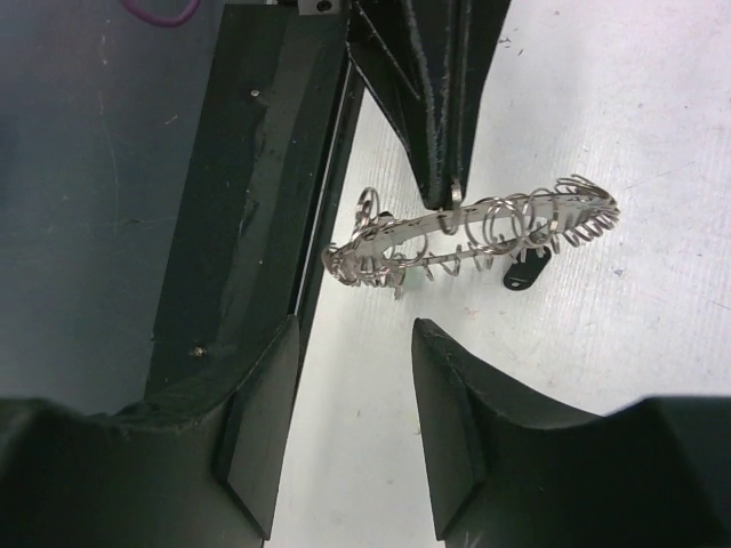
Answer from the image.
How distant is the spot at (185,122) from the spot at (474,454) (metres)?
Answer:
The actual distance between the spot at (474,454) and the spot at (185,122) is close to 0.446m.
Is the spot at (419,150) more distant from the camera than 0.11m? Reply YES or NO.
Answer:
YES
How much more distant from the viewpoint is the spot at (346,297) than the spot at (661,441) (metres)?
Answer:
The additional distance from the camera to the spot at (346,297), beyond the spot at (661,441), is 0.343m.
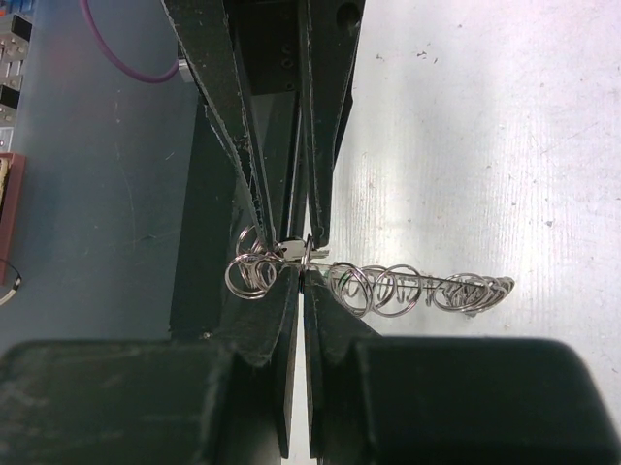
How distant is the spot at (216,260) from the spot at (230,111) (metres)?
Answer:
The actual distance between the spot at (230,111) and the spot at (216,260) is close to 0.322m.
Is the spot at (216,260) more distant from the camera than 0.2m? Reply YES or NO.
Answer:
YES
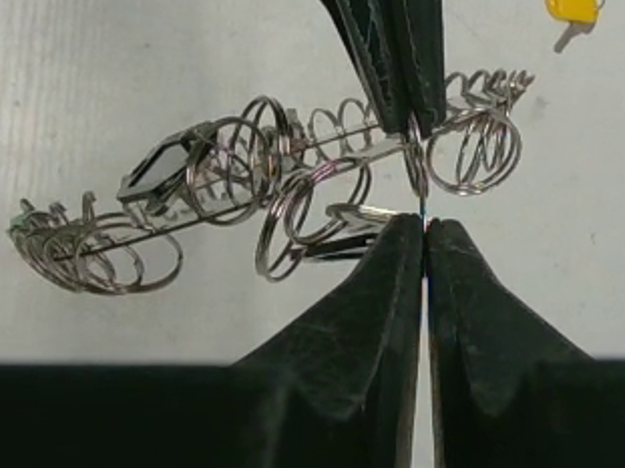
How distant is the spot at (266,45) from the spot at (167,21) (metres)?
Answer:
The actual distance between the spot at (167,21) and the spot at (266,45) is close to 0.053m.
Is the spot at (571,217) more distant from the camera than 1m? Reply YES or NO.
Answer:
NO
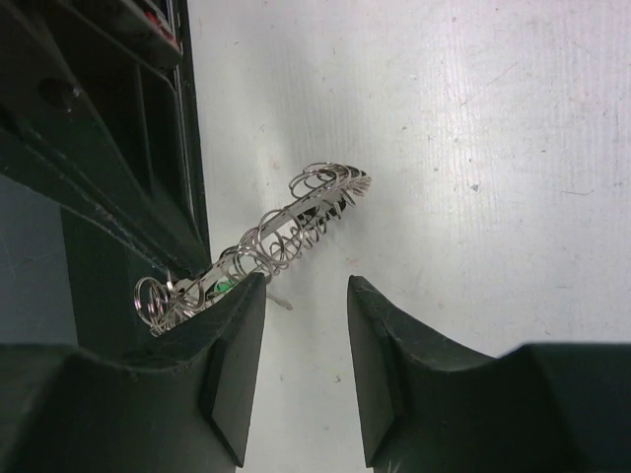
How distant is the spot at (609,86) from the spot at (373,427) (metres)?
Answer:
The actual distance between the spot at (373,427) and the spot at (609,86) is close to 0.291m.
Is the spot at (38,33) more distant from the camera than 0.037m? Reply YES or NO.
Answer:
YES
